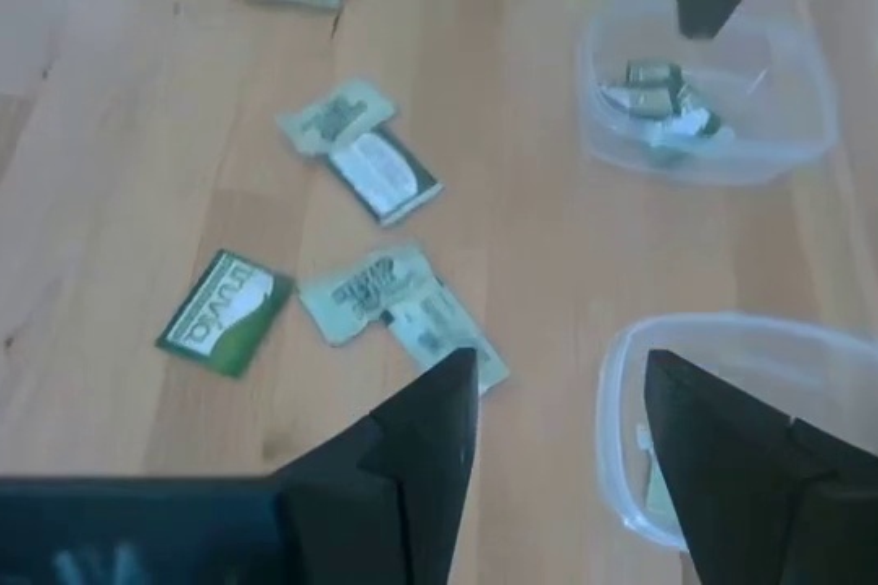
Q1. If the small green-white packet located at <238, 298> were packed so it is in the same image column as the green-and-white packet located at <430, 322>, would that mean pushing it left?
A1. no

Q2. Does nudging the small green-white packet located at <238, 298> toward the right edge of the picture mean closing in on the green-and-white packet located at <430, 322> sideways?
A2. yes

